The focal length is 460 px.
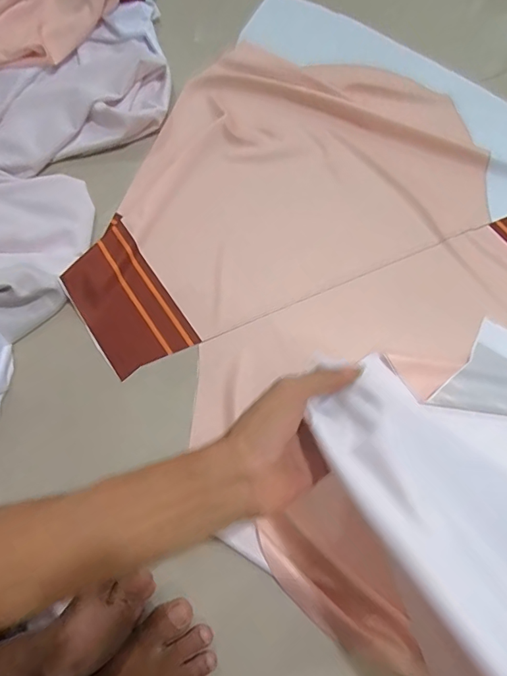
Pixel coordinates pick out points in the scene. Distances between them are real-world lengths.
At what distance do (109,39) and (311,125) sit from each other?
1.086 feet

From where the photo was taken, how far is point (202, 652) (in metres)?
0.406

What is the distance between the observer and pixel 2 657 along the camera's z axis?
368 mm

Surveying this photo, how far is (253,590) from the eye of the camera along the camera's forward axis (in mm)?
434

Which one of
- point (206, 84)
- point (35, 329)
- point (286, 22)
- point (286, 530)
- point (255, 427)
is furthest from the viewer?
point (286, 22)

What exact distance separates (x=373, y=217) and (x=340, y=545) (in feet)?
1.226

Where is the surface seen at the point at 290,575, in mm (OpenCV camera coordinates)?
(34, 218, 427)

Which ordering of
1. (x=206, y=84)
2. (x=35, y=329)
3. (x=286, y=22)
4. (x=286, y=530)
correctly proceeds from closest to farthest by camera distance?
(x=286, y=530) < (x=35, y=329) < (x=206, y=84) < (x=286, y=22)

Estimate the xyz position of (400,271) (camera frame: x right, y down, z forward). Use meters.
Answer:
(0.172, -0.077, 0.543)

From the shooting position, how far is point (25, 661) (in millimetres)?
360

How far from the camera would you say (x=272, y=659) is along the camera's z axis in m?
0.416

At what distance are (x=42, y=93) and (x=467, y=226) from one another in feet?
1.920

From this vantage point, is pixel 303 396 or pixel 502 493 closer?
pixel 303 396

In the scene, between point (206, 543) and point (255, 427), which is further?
point (206, 543)

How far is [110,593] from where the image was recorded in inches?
15.10

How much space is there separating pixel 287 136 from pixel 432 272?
0.841 ft

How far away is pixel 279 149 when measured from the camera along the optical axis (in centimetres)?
59.9

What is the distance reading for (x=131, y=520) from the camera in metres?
0.273

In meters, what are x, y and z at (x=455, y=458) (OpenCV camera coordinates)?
(0.197, 0.117, 0.453)

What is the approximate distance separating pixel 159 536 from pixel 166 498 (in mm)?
22

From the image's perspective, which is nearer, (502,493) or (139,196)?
(502,493)

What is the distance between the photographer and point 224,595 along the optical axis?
433 mm

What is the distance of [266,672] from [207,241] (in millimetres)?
439
